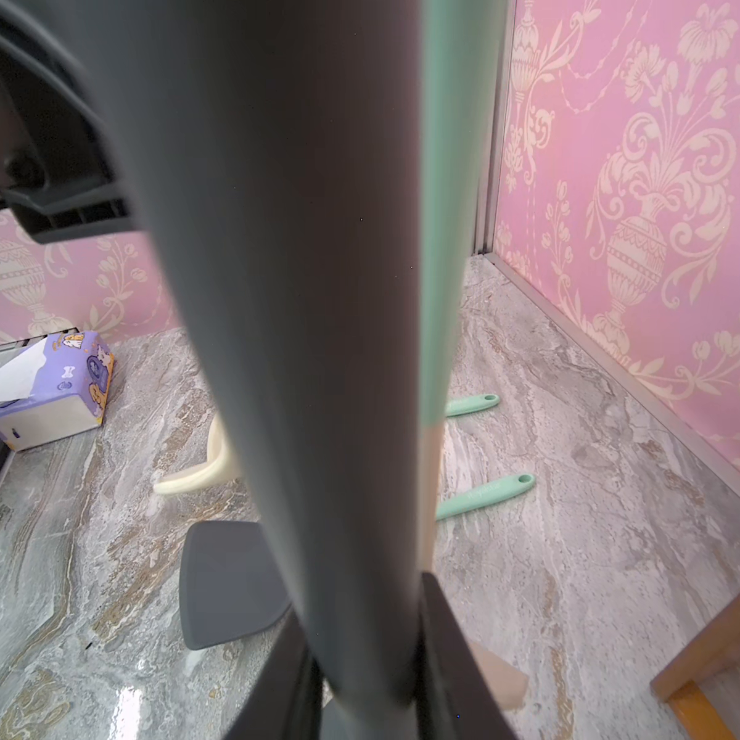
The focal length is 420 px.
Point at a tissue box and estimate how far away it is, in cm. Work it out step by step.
Location: (66, 365)
Opposite edges: (36, 343), (65, 436)
Apparent span = √((65 - 36)² + (436 - 343)²) = 97 px
Real span ≈ 12.1 cm
Depth = focal length × real span / apparent span = 420 × 12.1 / 97 = 52.4 cm
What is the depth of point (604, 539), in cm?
35.5
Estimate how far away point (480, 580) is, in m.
0.342
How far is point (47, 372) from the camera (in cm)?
49.6
